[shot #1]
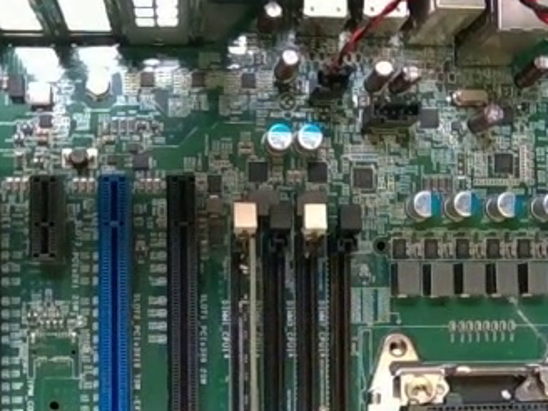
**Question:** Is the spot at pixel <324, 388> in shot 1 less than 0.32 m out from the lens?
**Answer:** Yes

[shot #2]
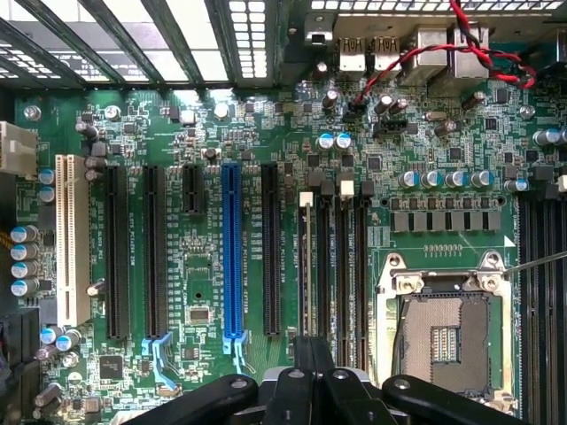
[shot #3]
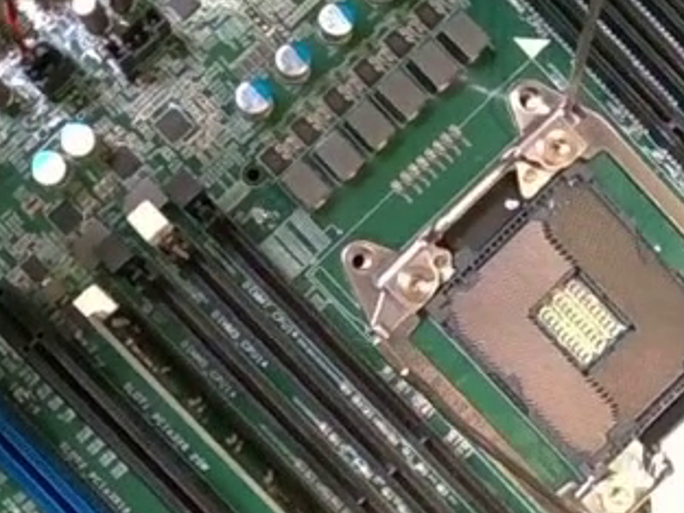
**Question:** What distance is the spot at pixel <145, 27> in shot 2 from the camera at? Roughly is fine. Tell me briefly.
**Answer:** It's about 0.13 m away.

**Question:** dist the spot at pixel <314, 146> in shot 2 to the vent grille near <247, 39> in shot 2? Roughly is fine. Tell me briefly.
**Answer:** Roughly 0.07 m.

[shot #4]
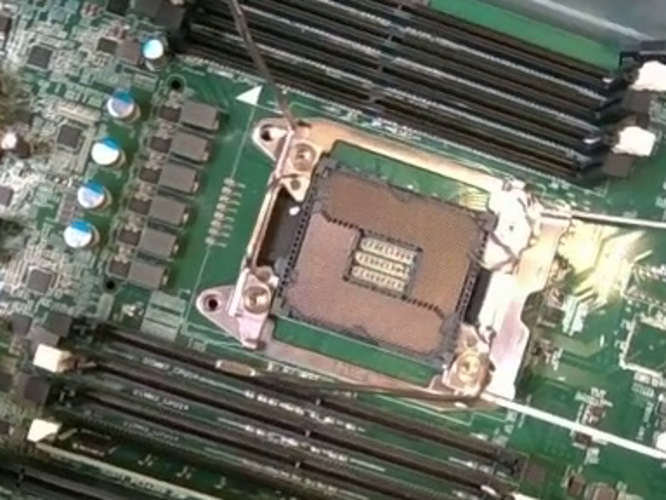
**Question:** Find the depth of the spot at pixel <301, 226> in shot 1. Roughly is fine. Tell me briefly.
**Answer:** It's about 0.21 m away.

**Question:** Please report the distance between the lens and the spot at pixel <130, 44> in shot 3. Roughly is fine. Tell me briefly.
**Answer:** Close to 0.19 m.

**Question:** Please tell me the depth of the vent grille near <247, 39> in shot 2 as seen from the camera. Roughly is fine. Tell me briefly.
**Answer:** Somewhere near 0.14 m.

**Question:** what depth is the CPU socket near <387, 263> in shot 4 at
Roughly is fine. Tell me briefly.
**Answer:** It's about 0.22 m away.

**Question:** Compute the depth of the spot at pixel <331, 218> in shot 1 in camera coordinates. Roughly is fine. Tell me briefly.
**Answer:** Roughly 0.21 m from the viewpoint.

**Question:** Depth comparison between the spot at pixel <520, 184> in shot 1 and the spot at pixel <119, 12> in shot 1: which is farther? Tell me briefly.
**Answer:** The spot at pixel <520, 184> in shot 1, by depth.

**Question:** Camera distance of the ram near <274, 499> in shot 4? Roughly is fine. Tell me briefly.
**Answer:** Somewhere near 0.20 m.

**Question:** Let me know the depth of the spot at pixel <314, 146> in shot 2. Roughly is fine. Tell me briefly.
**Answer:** 0.19 m.

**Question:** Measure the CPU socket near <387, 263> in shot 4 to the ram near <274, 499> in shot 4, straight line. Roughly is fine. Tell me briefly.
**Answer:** About 0.08 m, straight-line.

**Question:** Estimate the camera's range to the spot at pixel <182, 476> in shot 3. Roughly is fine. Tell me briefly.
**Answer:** Somewhere near 0.19 m.

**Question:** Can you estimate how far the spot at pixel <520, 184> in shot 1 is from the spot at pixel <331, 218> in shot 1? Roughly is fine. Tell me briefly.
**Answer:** Best guess: 0.06 m.

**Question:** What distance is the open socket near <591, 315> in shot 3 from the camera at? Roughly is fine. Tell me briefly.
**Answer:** 0.21 m or so.

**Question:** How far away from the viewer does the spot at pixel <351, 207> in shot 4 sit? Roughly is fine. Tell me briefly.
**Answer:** About 0.22 m.

